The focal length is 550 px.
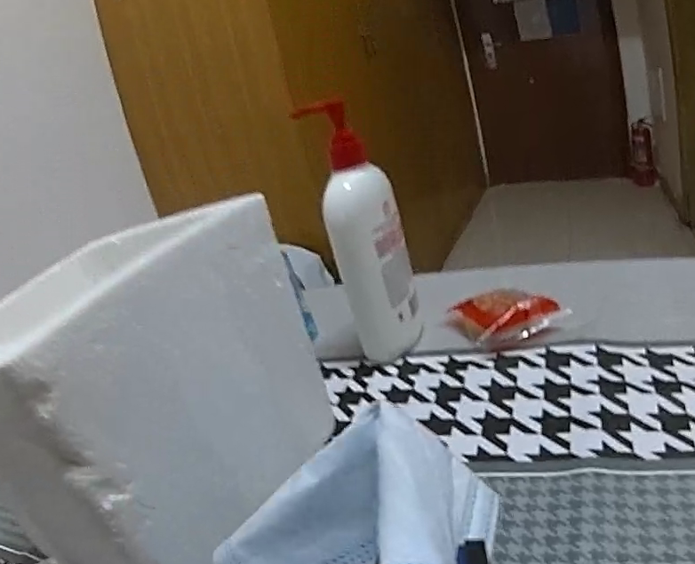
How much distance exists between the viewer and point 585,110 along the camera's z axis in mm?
3371

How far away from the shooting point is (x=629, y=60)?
310.6 centimetres

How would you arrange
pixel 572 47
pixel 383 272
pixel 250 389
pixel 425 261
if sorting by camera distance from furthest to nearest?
pixel 572 47 > pixel 425 261 > pixel 383 272 > pixel 250 389

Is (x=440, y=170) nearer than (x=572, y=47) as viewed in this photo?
Yes

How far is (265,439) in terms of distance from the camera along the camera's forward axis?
283 millimetres

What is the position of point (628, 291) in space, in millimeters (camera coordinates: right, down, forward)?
(230, 0, 411)

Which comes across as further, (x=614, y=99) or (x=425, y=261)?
(x=614, y=99)

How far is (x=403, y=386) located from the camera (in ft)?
1.232

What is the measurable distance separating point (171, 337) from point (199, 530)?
0.092 m

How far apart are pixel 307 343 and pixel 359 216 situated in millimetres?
100

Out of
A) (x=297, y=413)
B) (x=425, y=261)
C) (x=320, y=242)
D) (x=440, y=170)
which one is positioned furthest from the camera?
(x=440, y=170)

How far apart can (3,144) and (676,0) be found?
8.728ft

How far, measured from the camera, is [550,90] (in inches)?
134.19

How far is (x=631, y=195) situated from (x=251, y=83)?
2565 mm

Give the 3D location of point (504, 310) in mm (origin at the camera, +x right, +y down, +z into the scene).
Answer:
(113, 19, 384)

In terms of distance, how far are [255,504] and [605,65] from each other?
375.6cm

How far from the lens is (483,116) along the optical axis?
12.002 ft

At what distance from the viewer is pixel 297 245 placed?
1616 millimetres

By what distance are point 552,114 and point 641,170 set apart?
0.713 meters

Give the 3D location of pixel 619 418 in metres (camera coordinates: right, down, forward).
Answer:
(0.156, 0.074, 0.278)

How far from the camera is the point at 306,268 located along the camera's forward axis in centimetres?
152.3

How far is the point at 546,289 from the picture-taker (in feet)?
1.483

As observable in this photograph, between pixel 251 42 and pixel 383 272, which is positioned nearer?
pixel 383 272
